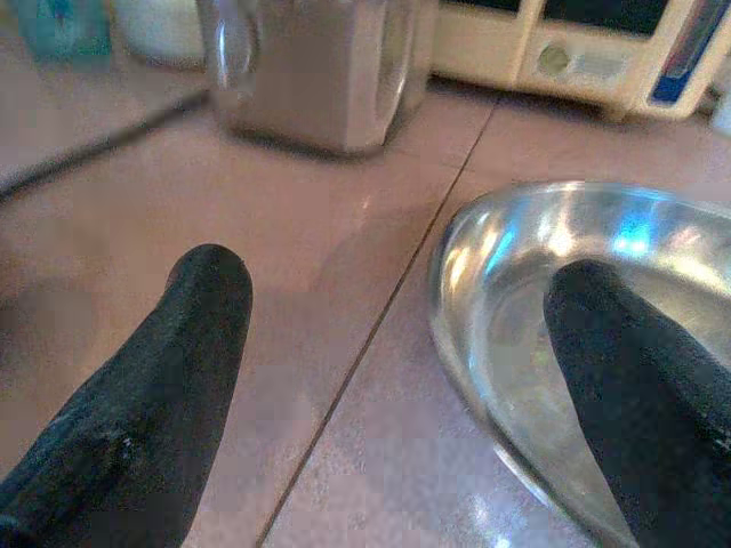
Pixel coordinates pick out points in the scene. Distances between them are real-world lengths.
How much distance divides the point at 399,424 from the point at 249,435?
0.047 m

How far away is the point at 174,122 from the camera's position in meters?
0.289

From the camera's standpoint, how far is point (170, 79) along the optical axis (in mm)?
339

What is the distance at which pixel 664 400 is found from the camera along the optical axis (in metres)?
0.066

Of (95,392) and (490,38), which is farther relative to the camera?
(490,38)

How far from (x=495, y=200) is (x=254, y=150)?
152mm

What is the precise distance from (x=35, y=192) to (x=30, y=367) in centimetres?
11.1

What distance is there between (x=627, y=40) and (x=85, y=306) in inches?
13.49

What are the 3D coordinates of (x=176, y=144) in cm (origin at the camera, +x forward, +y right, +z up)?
(27.0, -11.3, 7.8)

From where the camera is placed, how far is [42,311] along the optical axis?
0.563ft

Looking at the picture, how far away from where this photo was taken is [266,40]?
232 mm

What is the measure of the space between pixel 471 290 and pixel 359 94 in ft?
0.398

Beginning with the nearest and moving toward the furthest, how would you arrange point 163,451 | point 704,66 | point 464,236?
point 163,451 → point 464,236 → point 704,66

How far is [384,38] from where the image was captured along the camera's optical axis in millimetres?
225

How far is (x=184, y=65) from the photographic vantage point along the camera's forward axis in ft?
1.176

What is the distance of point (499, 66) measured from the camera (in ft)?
1.079

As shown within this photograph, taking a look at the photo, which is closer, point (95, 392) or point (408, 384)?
point (95, 392)

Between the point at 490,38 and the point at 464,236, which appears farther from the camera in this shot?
the point at 490,38

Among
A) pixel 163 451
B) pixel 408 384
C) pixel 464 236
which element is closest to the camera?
pixel 163 451

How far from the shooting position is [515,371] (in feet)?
0.550

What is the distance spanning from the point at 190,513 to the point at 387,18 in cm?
22.4

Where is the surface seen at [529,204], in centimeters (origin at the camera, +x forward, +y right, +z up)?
(19.6, 6.9, 3.1)

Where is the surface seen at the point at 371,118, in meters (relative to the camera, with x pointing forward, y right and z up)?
(0.249, 0.002, 0.086)
